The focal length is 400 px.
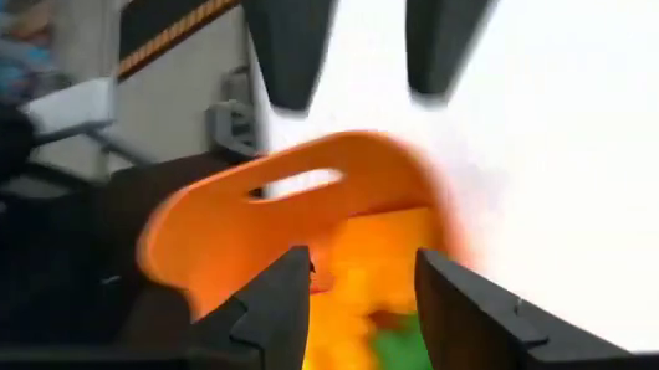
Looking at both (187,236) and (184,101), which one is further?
(184,101)

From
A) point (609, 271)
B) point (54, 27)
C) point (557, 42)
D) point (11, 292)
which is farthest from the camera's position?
point (54, 27)

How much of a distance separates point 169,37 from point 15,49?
1.38m

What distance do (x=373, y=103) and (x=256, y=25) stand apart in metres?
0.23

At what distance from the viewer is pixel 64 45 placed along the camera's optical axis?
2852 millimetres

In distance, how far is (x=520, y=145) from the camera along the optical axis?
0.848ft

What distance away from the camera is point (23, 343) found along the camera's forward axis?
547 mm

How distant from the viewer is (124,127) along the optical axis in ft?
6.37

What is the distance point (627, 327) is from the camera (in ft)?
0.68

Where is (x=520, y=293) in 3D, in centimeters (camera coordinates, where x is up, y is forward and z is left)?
(-6.4, 23.7, -11.3)

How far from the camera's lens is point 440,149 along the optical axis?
0.29 m

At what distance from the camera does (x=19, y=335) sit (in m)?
0.55

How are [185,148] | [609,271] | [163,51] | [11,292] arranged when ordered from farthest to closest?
1. [163,51]
2. [185,148]
3. [11,292]
4. [609,271]

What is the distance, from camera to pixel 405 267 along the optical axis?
0.735 feet

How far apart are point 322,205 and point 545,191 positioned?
13.5cm

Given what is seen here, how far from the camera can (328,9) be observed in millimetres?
115

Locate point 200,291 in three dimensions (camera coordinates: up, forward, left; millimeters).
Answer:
(-70, 265, 85)

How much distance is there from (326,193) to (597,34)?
0.637 ft

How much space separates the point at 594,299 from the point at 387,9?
0.863 ft

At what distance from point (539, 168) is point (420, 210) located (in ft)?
0.28

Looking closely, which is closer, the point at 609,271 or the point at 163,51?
the point at 609,271

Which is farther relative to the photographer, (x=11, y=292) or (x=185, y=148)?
(x=185, y=148)

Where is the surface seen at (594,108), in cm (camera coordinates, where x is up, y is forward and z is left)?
(4.5, 24.1, -15.8)
